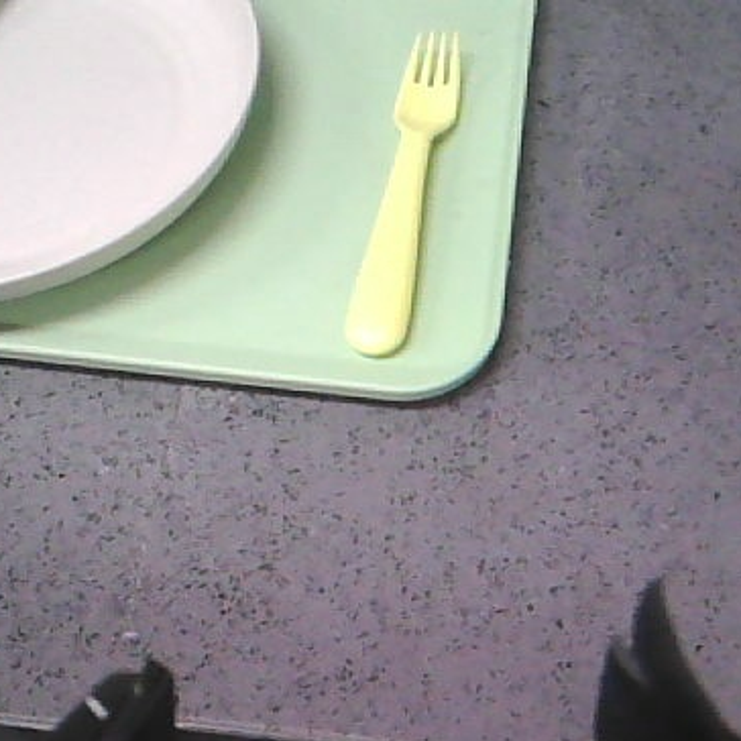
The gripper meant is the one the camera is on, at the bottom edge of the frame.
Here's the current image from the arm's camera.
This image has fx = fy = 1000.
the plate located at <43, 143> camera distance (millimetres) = 412
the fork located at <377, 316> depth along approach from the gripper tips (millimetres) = 258
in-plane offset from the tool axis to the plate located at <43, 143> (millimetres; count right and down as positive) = -133, -49
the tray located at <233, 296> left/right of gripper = left
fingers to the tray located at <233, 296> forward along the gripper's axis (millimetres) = 275
